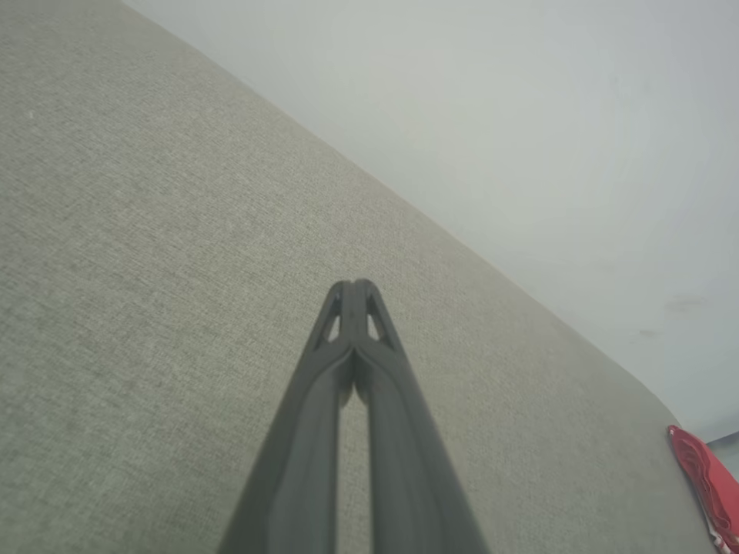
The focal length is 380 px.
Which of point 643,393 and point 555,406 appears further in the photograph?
point 643,393

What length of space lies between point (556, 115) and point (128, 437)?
65.2 centimetres

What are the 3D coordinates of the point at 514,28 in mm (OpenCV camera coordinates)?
(204, -349, 504)

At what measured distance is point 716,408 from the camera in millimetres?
915

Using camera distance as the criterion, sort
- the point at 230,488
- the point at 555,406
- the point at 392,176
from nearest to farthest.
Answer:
the point at 230,488 → the point at 555,406 → the point at 392,176

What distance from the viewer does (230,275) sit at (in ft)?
0.717

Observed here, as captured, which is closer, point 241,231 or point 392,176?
point 241,231

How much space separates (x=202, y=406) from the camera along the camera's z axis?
0.171 m

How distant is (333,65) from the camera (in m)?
0.558

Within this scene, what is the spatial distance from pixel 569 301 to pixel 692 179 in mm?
301

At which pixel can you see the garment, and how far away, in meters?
(715, 492), 0.411 meters

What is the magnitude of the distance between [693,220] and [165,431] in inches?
32.77

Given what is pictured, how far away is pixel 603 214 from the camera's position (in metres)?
0.655

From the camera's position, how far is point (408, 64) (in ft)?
1.791

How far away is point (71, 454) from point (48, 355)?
0.040 metres

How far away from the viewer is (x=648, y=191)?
2.036ft

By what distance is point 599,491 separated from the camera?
12.24 inches

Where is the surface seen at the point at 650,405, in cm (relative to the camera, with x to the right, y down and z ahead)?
(40.6, 18.7, 53.4)
